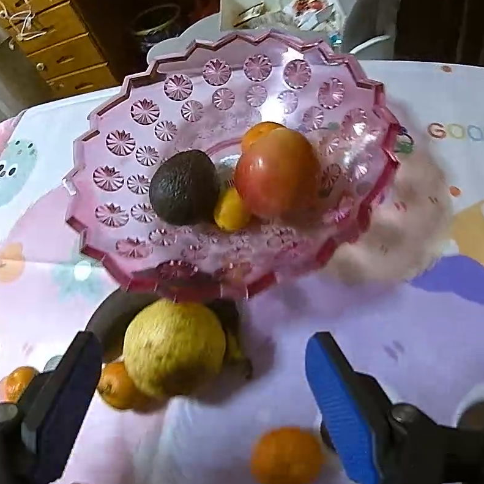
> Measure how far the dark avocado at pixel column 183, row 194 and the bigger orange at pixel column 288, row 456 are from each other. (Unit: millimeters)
200 millimeters
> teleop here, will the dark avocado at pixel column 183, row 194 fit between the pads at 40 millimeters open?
No
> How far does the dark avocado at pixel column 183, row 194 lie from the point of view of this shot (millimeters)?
286 millimeters
